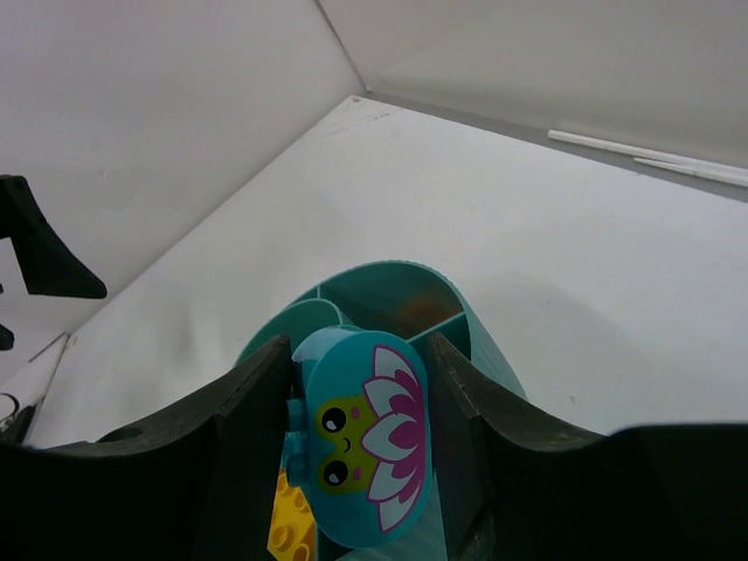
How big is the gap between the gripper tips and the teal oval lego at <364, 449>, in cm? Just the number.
3.4
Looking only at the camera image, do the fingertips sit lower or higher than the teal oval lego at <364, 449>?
higher
